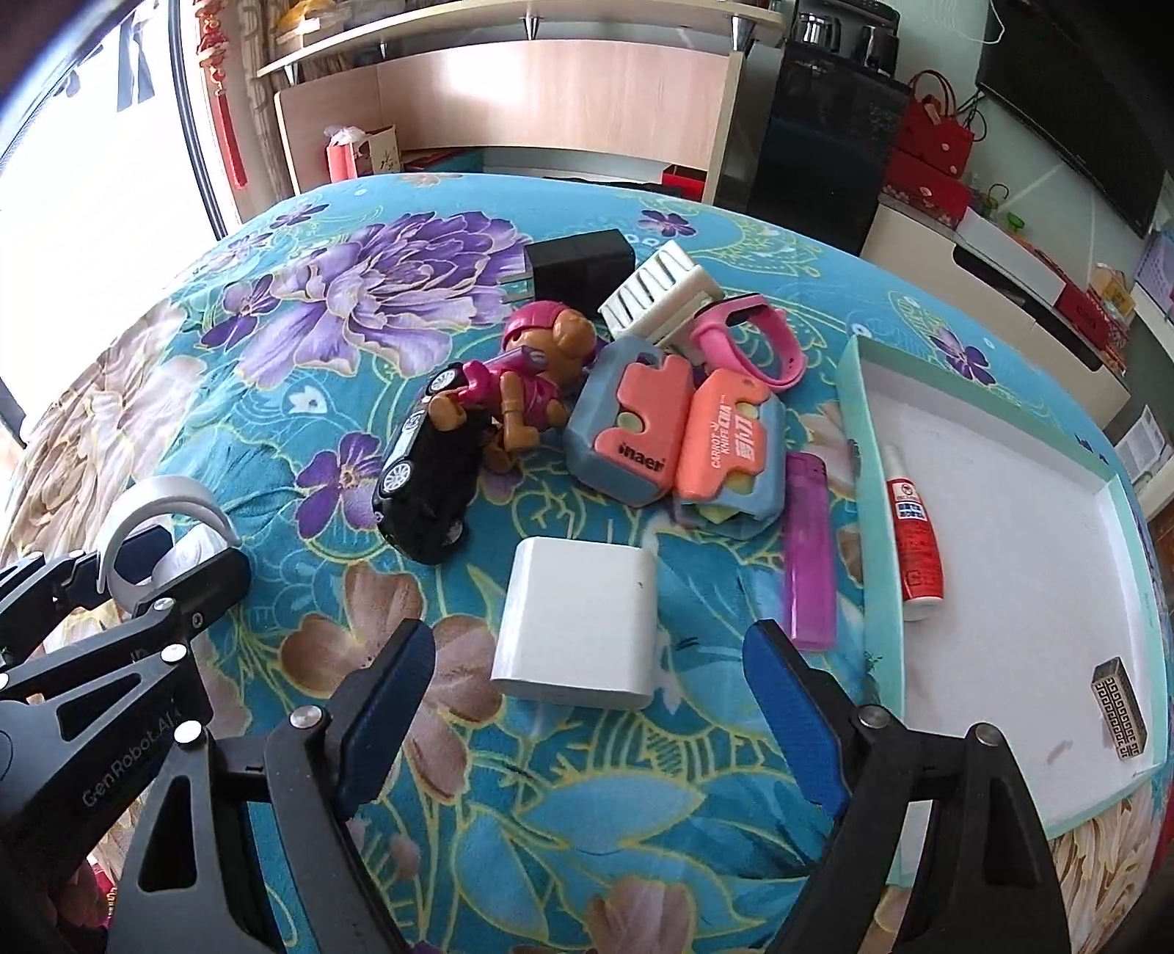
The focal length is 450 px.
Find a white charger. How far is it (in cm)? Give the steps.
Location: (577, 641)
Opposite edges: (502, 615), (655, 631)
Apparent size = √((655 - 502)² + (631 - 615)²) = 154 px
Actual size ≈ 4.0 cm
Depth = focal length · actual size / apparent size = 450 · 4.0 / 154 = 11.7 cm
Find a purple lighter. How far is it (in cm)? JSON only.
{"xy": [808, 574], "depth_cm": 14.0}
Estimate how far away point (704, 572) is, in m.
0.148
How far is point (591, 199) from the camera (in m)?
0.301
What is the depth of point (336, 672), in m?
0.119
